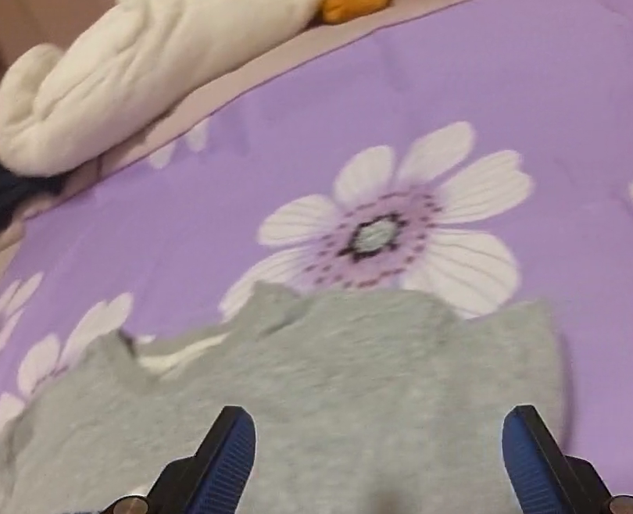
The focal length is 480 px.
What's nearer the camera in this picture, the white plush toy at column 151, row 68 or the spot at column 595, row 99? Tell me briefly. The spot at column 595, row 99, it seems.
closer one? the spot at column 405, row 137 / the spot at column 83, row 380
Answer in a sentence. The nearer one is the spot at column 83, row 380.
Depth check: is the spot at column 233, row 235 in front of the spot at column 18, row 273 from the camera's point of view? yes
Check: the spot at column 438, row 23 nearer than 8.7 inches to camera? no
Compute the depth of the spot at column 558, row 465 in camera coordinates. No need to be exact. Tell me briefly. Maybe 3 inches.
